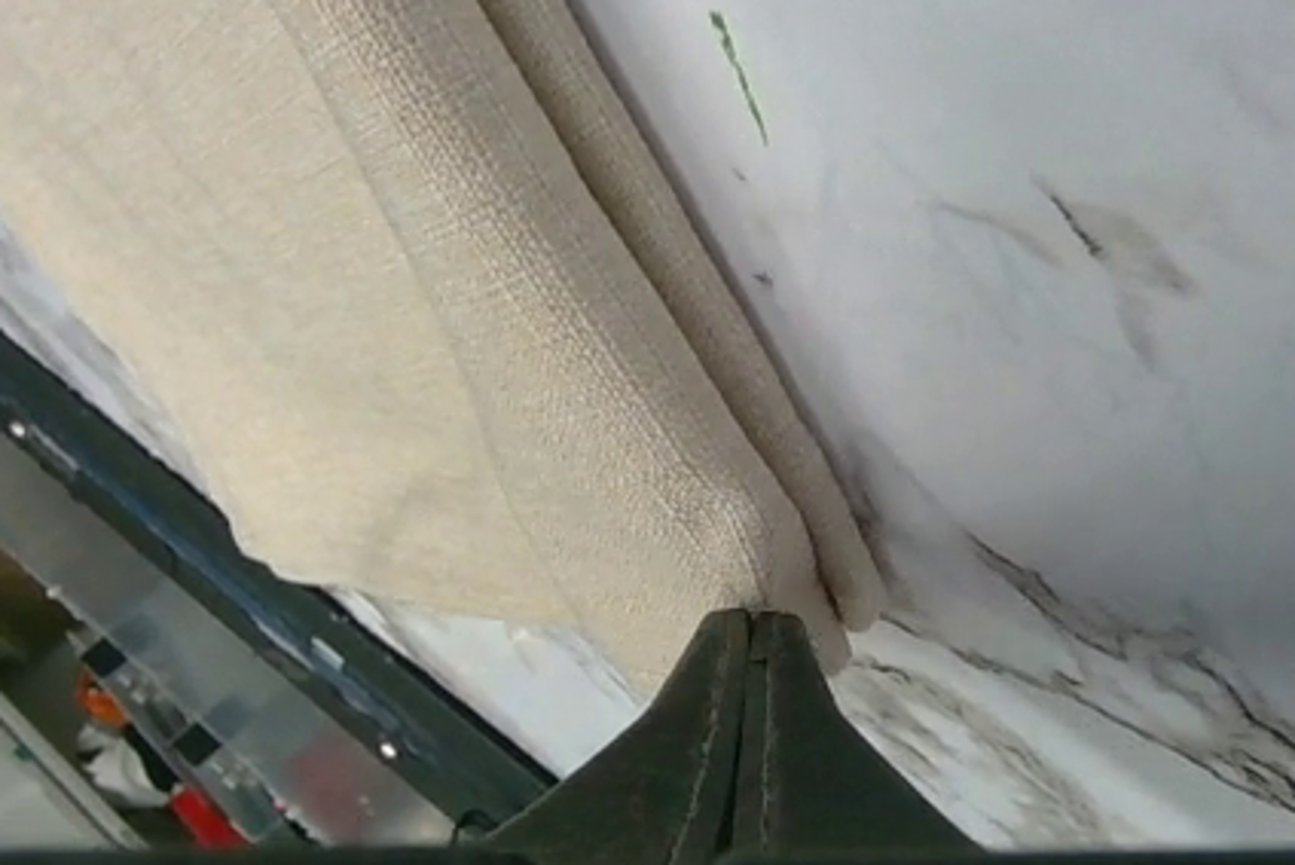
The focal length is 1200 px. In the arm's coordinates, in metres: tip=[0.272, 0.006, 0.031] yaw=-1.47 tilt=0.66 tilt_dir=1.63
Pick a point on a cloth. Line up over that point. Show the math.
Cloth: at (218, 1)
Going straight down, the gripper lands at: (824, 565)
Gap right in the picture ≈ -0.094 m
Gap up in the picture ≈ 0.051 m
Picture right, in the arm's axes = (cos(yaw), sin(yaw)) = (cos(-1.47), sin(-1.47)) = (0.101, -0.995)
Picture up, in the arm's axes = (-sin(yaw), cos(yaw)) = (0.995, 0.101)
Move = gap right · picture right + gap up · picture up = -0.094 · (0.101, -0.995) + 0.051 · (0.995, 0.101) = (0.041, 0.099) m
New position = tip + move = (0.272, 0.006) + (0.041, 0.099) = (0.313, 0.105) m
Distance to move = √(0.041² + 0.099²) = 0.107 m
Lined up to begin with (within 0.02 m)? 0.107 ≥ 0.02, so no
